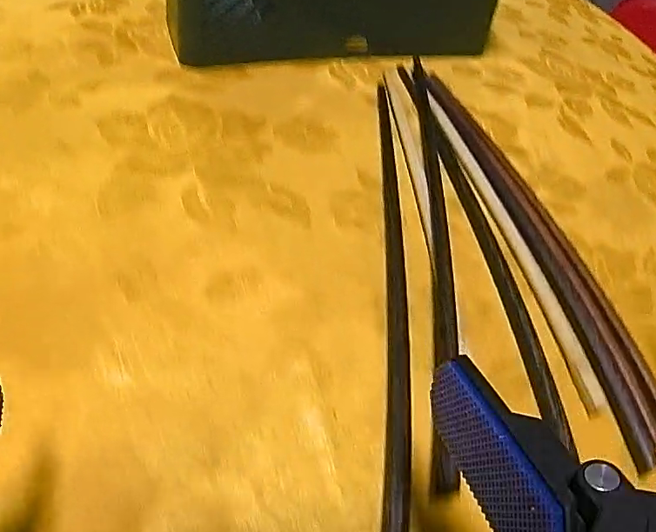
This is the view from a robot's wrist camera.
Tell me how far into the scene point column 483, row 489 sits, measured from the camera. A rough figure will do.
Roughly 9 cm.

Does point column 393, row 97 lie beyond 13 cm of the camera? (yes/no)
Yes.

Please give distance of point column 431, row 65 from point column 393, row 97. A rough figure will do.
Roughly 6 cm.

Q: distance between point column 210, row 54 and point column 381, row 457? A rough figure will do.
Roughly 23 cm.

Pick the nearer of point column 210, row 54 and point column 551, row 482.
Point column 551, row 482.

